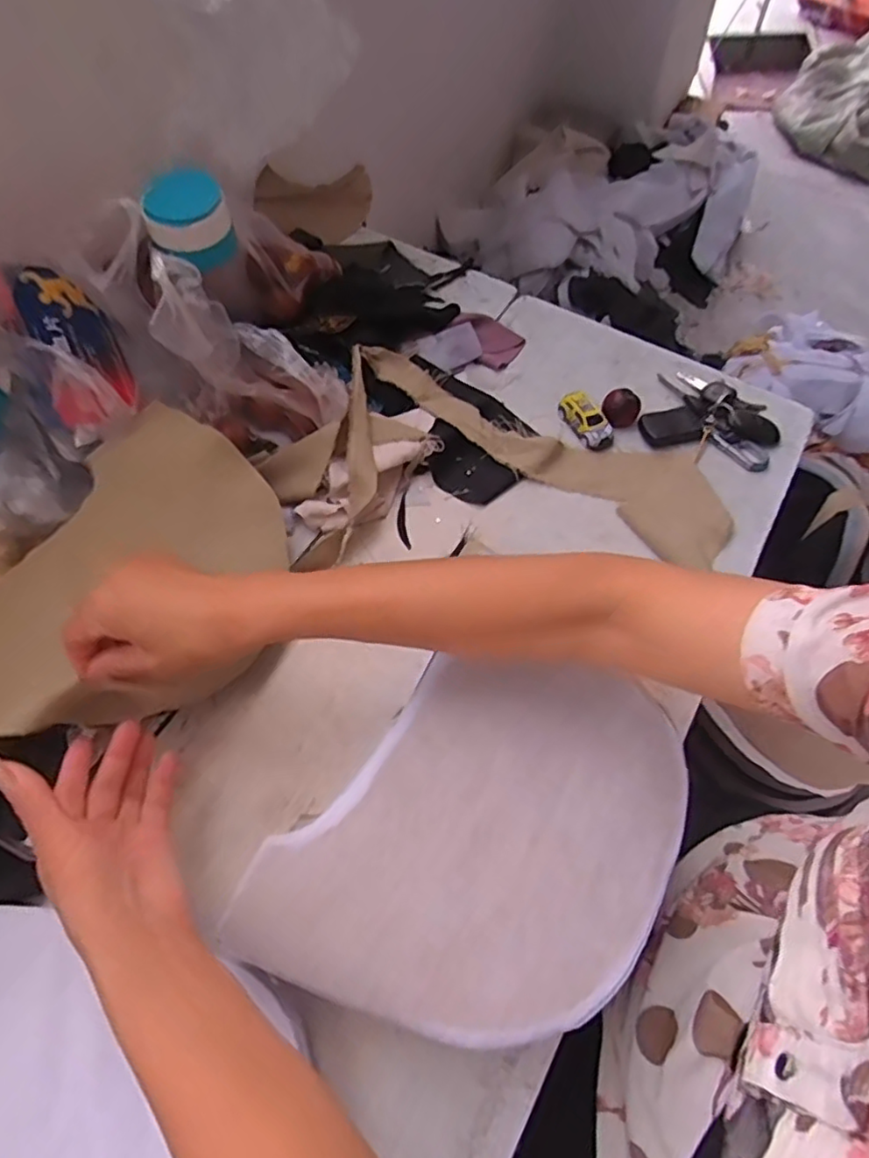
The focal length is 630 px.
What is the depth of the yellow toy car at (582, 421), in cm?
60.7
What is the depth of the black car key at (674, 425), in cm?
60.7
